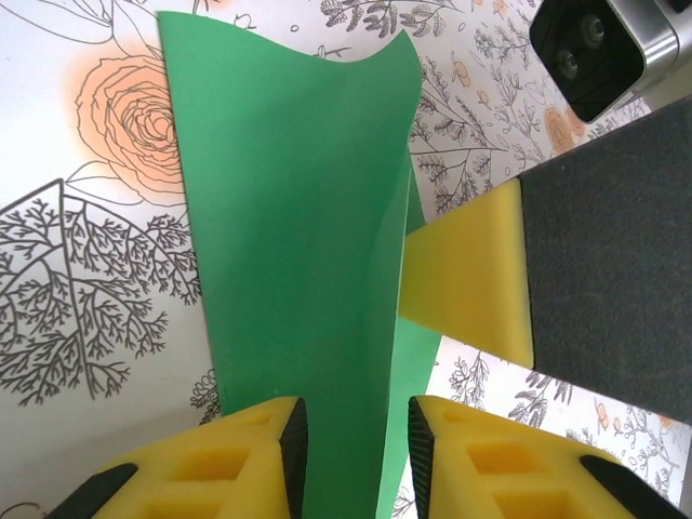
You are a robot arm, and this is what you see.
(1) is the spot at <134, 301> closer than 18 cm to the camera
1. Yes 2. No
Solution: 1
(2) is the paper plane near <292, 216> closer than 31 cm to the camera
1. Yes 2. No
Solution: 1
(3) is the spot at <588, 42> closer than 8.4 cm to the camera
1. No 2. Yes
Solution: 1
